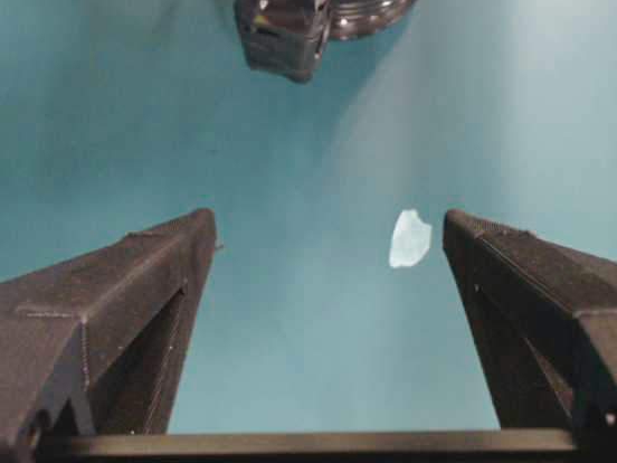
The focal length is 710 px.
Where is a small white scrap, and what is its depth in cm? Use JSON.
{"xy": [410, 236], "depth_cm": 22.5}
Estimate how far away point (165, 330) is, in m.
0.137
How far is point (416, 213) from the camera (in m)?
0.226
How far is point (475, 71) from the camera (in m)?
0.235
